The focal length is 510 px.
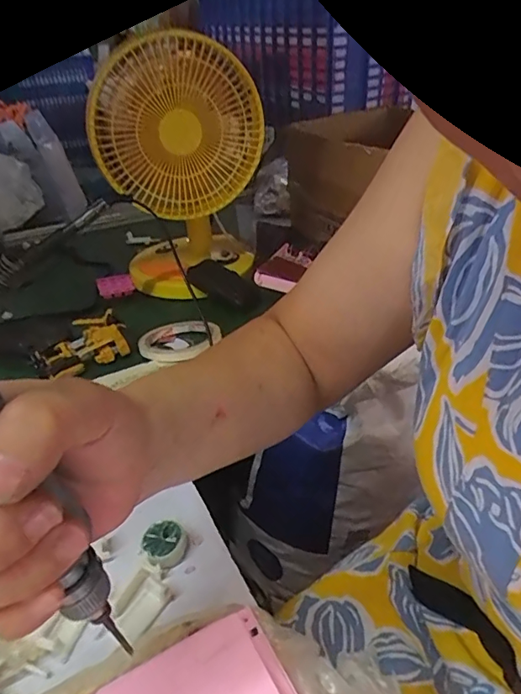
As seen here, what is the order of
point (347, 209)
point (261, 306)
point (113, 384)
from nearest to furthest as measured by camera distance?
point (113, 384) < point (261, 306) < point (347, 209)

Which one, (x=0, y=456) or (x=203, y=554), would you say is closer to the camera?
(x=0, y=456)

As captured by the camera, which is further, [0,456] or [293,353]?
[293,353]

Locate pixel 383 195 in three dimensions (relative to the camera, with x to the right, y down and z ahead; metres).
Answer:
(0.081, -0.100, 0.335)

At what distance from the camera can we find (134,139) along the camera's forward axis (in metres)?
0.630

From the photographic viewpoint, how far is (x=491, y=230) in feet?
0.808

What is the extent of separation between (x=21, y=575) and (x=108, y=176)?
0.556 meters

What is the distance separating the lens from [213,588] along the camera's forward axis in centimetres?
36.9

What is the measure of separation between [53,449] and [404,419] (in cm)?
58.6

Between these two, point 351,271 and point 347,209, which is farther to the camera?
point 347,209

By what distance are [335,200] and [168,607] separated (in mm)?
639

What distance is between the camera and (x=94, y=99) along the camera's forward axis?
1.938 ft

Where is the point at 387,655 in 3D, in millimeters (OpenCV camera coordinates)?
(96, 233, 381)

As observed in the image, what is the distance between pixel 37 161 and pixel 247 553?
155.4cm

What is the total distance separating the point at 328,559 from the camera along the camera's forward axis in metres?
0.766

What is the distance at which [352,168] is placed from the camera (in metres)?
0.801

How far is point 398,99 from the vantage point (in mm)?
1499

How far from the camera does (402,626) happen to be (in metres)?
0.398

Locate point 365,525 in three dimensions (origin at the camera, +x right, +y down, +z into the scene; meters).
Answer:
(0.153, 0.261, 0.740)

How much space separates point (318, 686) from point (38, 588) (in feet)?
0.615

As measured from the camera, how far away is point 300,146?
84.0cm

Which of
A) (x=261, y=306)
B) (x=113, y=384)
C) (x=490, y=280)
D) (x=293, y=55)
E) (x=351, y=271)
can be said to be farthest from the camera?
(x=293, y=55)

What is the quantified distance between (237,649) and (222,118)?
582 mm
